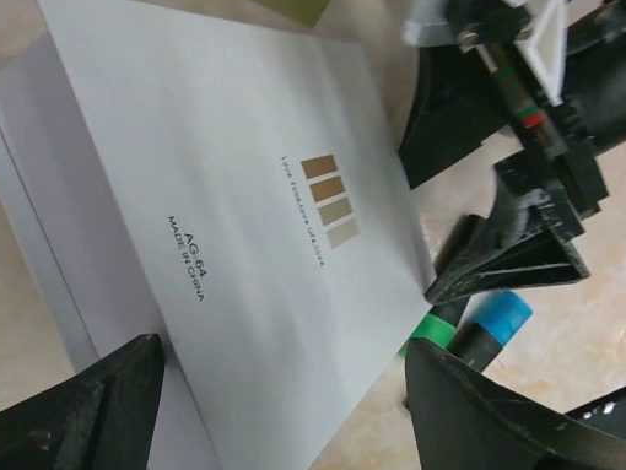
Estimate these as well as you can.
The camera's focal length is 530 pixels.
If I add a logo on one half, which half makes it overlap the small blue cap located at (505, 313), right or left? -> right
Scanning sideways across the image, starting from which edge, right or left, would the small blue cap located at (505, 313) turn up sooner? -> right
